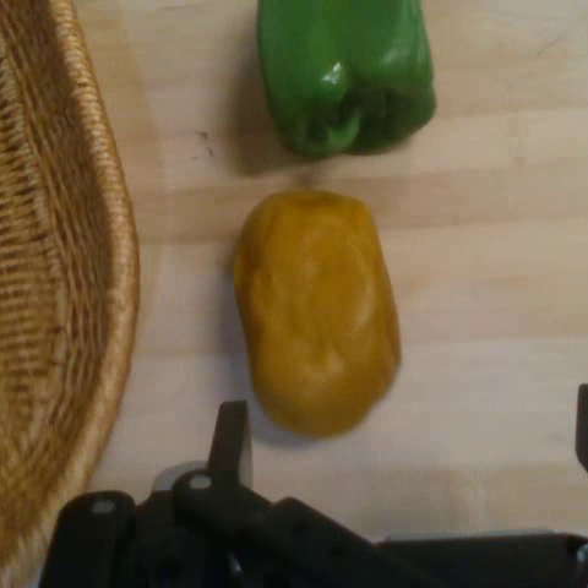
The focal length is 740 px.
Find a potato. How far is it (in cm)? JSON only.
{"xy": [316, 308], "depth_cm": 26.3}
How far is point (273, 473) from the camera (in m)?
0.30
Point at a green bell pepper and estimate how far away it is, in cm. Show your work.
Position in the image: (346, 67)
Edge pixels: (263, 79), (434, 79)
Apparent span = 434 - 263 = 171 px
Physical span ≈ 6.4 cm
Depth = focal length × physical span / apparent span = 740 × 6.4 / 171 = 27.7 cm
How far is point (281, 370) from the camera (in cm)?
25.8
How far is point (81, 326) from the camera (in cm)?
30.6
